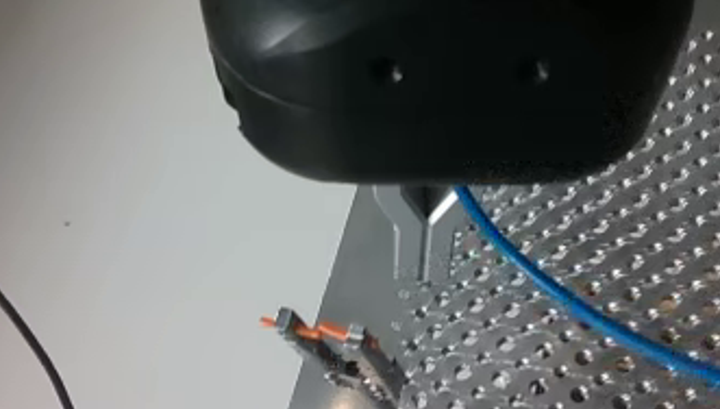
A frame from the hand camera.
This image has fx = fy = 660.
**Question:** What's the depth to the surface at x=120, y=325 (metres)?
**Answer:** 1.162 metres

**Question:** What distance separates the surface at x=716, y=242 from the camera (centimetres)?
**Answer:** 35.6 centimetres

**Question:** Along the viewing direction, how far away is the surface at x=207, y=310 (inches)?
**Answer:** 44.3 inches

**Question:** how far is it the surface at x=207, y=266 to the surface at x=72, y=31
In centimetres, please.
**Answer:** 81.0 centimetres

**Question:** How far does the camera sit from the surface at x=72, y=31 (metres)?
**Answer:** 1.628 metres

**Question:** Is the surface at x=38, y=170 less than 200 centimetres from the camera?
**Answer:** yes

